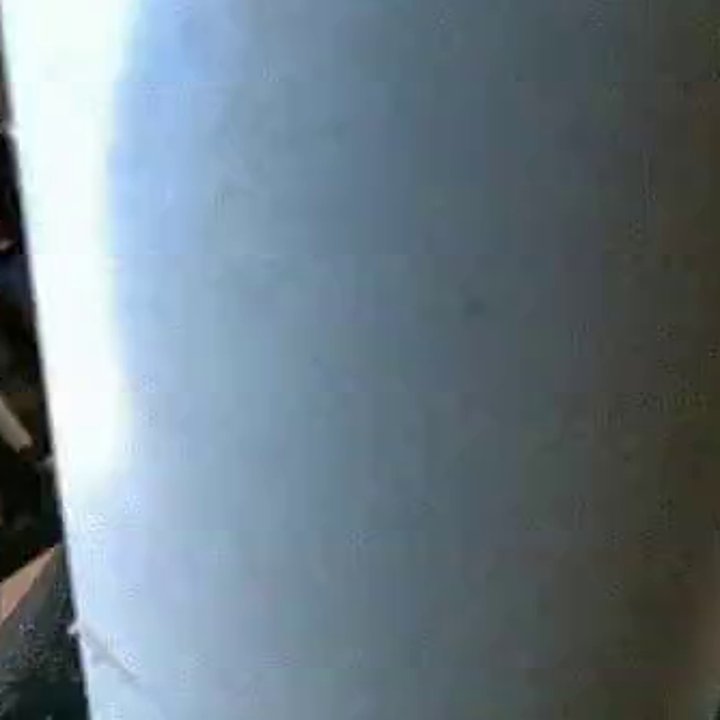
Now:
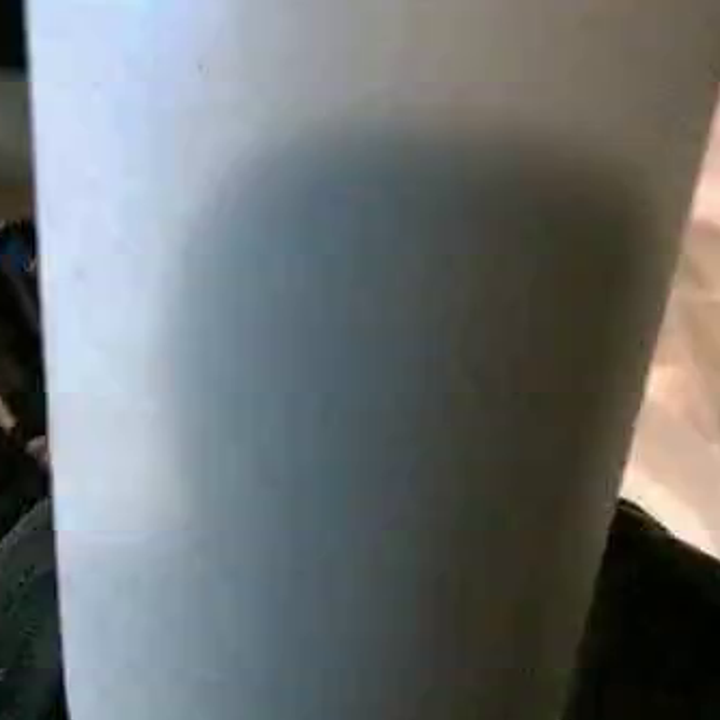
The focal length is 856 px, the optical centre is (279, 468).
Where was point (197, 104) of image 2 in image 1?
out of view
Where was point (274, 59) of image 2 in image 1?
out of view
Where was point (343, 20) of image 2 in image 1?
out of view
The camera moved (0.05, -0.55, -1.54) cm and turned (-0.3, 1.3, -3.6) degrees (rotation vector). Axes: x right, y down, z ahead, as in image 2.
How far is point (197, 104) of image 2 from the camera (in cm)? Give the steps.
Match in image 1: out of view, so can't triangulate
Depth: about 4.3 cm
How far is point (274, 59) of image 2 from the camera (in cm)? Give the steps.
Match in image 1: out of view, so can't triangulate
Depth: about 4.2 cm
